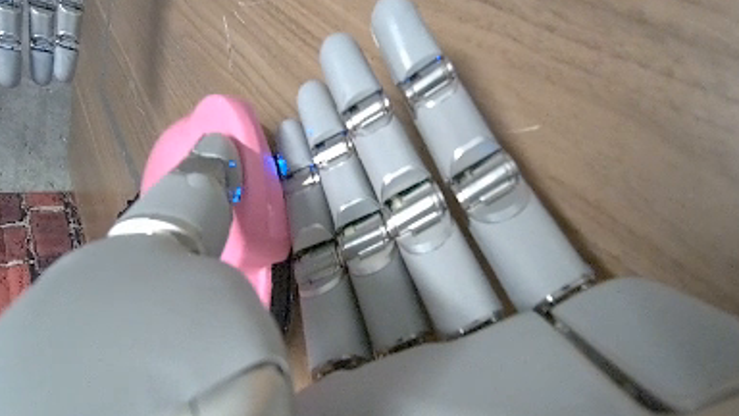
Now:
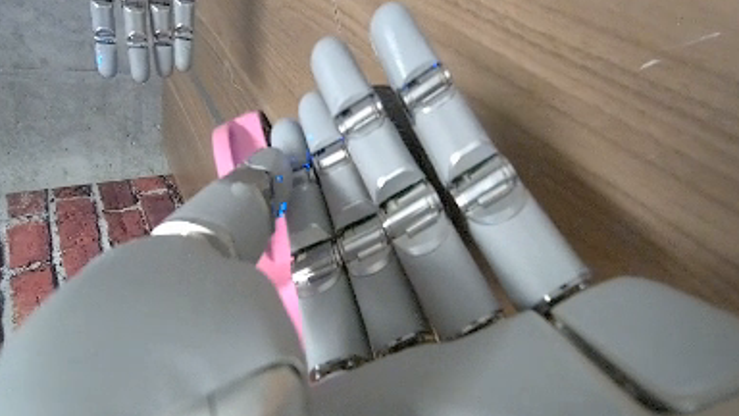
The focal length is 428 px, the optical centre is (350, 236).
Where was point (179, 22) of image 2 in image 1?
[62, 29]
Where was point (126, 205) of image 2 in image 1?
[10, 220]
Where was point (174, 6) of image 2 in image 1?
[57, 12]
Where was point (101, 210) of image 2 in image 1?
out of view
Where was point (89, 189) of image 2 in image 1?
out of view
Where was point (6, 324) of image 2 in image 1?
out of view
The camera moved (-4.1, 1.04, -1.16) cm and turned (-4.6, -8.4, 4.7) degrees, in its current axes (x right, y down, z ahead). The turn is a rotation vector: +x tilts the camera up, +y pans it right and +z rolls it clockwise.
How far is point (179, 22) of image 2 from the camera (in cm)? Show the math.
Same point in image 1: (62, 29)
Lens distortion: small, but non-square pixels can throw off triangulation
Depth by eye ~ 35.6 cm
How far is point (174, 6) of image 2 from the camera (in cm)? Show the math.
Same point in image 1: (57, 12)
Lens distortion: small, but non-square pixels can throw off triangulation
Depth by eye ~ 35.1 cm
